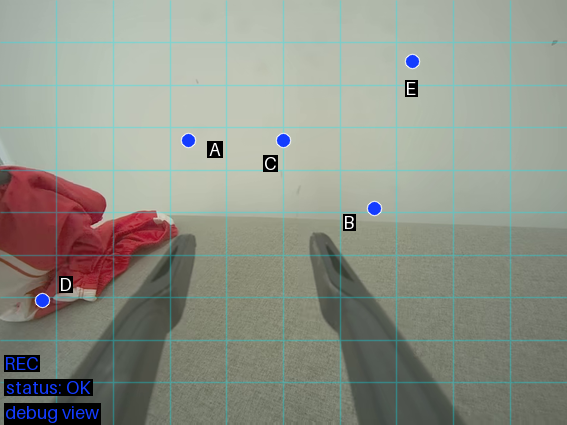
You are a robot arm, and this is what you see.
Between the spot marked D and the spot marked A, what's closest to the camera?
spot marked D

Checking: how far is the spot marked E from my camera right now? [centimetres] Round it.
44

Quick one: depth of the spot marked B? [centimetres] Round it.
54

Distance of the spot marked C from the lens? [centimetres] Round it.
56

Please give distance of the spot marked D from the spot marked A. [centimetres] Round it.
42

